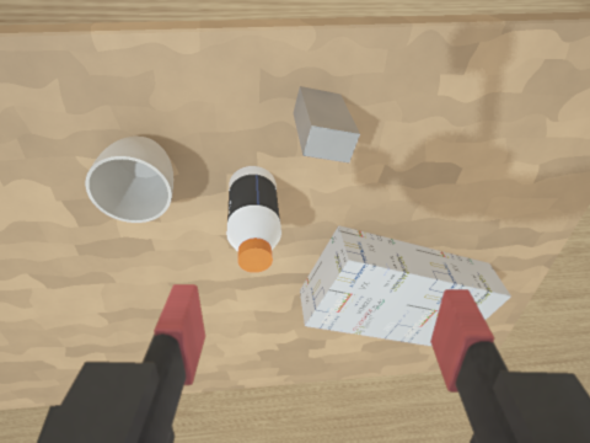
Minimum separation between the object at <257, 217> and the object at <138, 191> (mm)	54
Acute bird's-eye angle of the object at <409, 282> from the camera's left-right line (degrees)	22
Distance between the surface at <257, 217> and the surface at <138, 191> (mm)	132
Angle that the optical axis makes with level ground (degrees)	50
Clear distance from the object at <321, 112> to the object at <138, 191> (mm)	119
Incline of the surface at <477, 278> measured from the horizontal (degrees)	90
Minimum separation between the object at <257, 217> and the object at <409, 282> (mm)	92
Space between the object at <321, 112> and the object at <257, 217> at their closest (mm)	67
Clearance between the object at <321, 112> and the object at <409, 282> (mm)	137
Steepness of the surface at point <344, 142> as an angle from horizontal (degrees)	0
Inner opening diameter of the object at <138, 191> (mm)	65
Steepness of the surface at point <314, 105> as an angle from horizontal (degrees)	90
